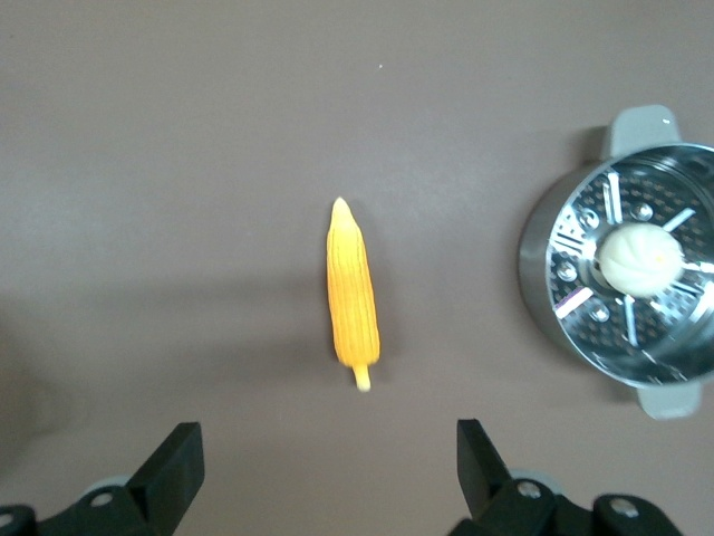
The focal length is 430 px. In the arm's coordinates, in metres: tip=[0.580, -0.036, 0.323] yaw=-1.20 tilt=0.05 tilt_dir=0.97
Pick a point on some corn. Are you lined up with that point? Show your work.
Corn: pixel (355, 334)
Spot straight below the gripper: (354, 306)
Error right in the picture ≈ 0.000 m
Error up in the picture ≈ -0.029 m
Picture right, in the arm's axes = (cos(yaw), sin(yaw)) = (cos(-1.20), sin(-1.20)) = (0.362, -0.932)
Picture up, in the arm's axes = (-sin(yaw), cos(yaw)) = (0.932, 0.362)
Move = error right · picture right + error up · picture up = 0.000 · (0.362, -0.932) + (-0.029) · (0.932, 0.362) = (-0.027, -0.010) m
New position = tip + move = (0.580, -0.036) + (-0.027, -0.010) = (0.553, -0.046) m
Distance to move = √((-0.027)² + (-0.010)²) = 0.029 m
Lined up (within 0.02 m)? 0.029 ≥ 0.02, so no
